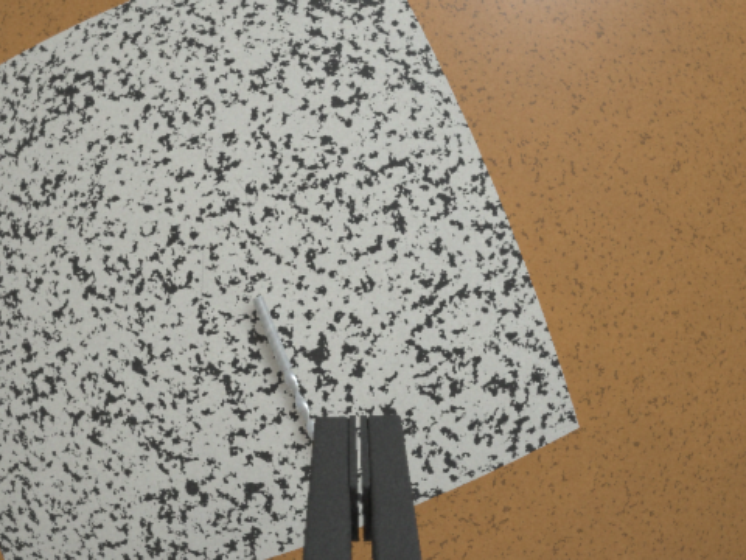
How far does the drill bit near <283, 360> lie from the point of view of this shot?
17.8 centimeters.

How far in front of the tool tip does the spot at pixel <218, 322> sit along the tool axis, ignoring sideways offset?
6.8 centimeters.

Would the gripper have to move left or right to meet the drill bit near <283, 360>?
Left.

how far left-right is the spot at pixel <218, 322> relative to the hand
4.9 centimeters to the left.

